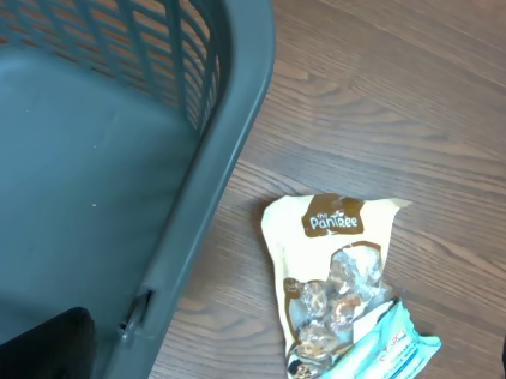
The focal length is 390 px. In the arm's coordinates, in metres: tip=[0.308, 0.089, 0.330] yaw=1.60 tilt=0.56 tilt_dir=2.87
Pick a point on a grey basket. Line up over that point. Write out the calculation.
Grey basket: pixel (89, 77)
Where the gripper would land: (236, 245)
Gap right in the image ≈ -0.150 m
Gap up in the image ≈ 0.168 m
Image right, in the arm's axes = (cos(yaw), sin(yaw)) = (cos(1.60), sin(1.60)) = (-0.029, 1.000)
Image up, in the arm's axes = (-sin(yaw), cos(yaw)) = (-1.000, -0.029)
Move = gap right × image right + gap up × image up = -0.150 × (-0.029, 1.000) + 0.168 × (-1.000, -0.029) = (-0.164, -0.155) m
Target = tip + move = (0.308, 0.089) + (-0.164, -0.155) = (0.144, -0.066) m
Length of the move = √((-0.164)² + (-0.155)²) = 0.226 m
Already lined up (within 0.02 m)? 0.226 ≥ 0.02, so no
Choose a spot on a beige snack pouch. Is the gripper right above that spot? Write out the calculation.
Beige snack pouch: pixel (325, 229)
Where the gripper would land: (236, 245)
Gap right in the image ≈ 0.089 m
Gap up in the image ≈ 0.018 m
Image right, in the arm's axes = (cos(yaw), sin(yaw)) = (cos(1.60), sin(1.60)) = (-0.029, 1.000)
Image up, in the arm's axes = (-sin(yaw), cos(yaw)) = (-1.000, -0.029)
Move = gap right × image right + gap up × image up = 0.089 × (-0.029, 1.000) + 0.018 × (-1.000, -0.029) = (-0.021, 0.088) m
Target = tip + move = (0.308, 0.089) + (-0.021, 0.088) = (0.287, 0.177) m
Length of the move = √((-0.021)² + 0.088²) = 0.090 m
Lined up (within 0.02 m)? 0.090 ≥ 0.02, so no
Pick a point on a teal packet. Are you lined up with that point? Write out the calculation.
Teal packet: pixel (386, 359)
Where the gripper would land: (236, 245)
Gap right in the image ≈ 0.159 m
Gap up in the image ≈ -0.119 m
Image right, in the arm's axes = (cos(yaw), sin(yaw)) = (cos(1.60), sin(1.60)) = (-0.029, 1.000)
Image up, in the arm's axes = (-sin(yaw), cos(yaw)) = (-1.000, -0.029)
Move = gap right × image right + gap up × image up = 0.159 × (-0.029, 1.000) + (-0.119) × (-1.000, -0.029) = (0.114, 0.162) m
Target = tip + move = (0.308, 0.089) + (0.114, 0.162) = (0.422, 0.251) m
Length of the move = √(0.114² + 0.162²) = 0.198 m
Lined up (within 0.02 m)? 0.198 ≥ 0.02, so no
